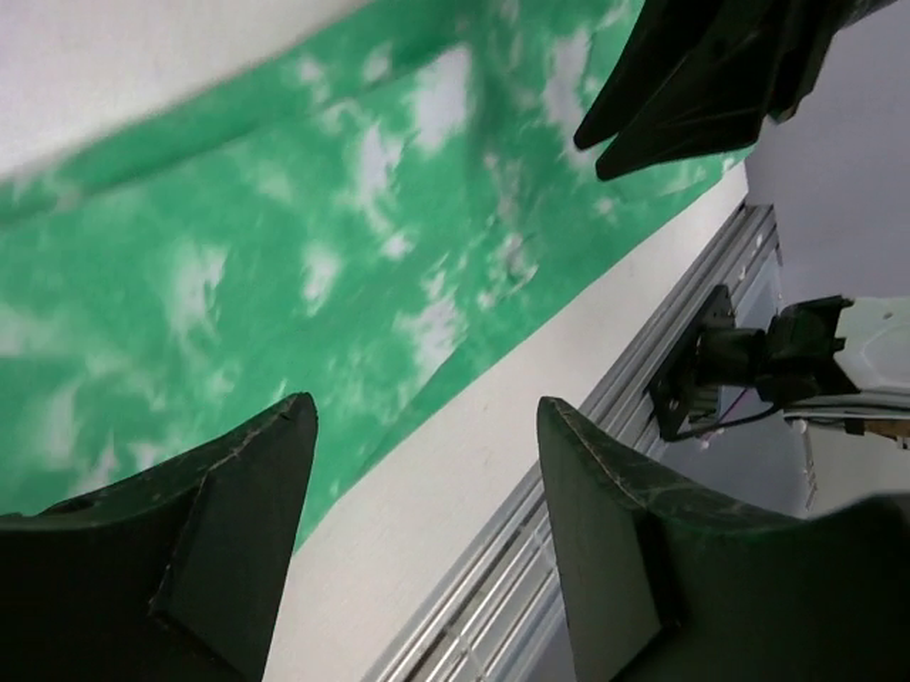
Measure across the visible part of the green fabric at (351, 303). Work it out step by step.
Physical size: about 19.1 cm
Opposite edges: (240, 75), (413, 429)
Size in the image = sqrt((413 - 240)^2 + (429 - 75)^2) = 394 px
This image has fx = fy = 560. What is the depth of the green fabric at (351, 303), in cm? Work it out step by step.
Distance from the camera = focal length * physical size / size in the image = 560 * 19.1 / 394 = 27.1 cm
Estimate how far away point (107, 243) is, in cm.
19.6
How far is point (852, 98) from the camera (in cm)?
62.0
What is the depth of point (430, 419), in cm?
33.8
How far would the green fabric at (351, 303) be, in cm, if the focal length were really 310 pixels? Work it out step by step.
Distance from the camera = focal length * physical size / size in the image = 310 * 19.1 / 394 = 15.0 cm
